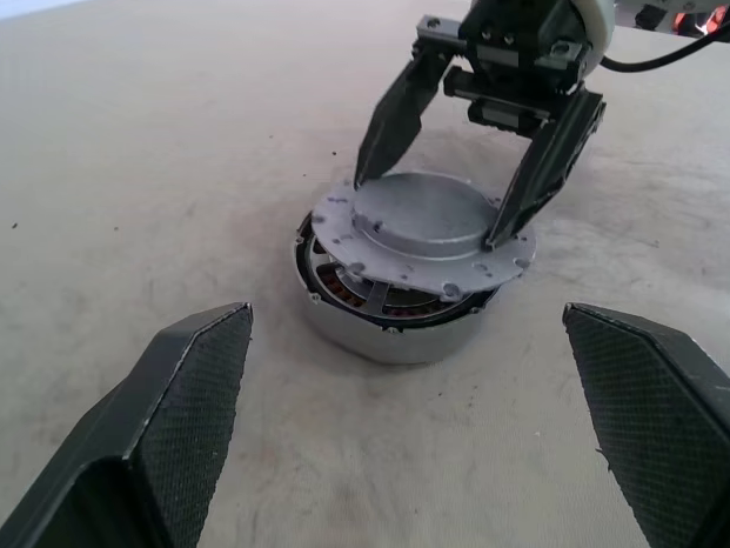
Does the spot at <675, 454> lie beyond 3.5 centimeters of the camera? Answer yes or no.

Yes.

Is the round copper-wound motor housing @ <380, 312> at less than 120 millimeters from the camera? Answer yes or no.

No.

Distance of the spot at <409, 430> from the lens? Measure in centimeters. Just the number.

17.8

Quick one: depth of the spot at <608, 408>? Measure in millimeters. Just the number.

86

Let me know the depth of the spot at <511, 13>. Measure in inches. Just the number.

7.3

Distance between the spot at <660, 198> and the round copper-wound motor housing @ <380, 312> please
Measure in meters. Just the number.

0.237

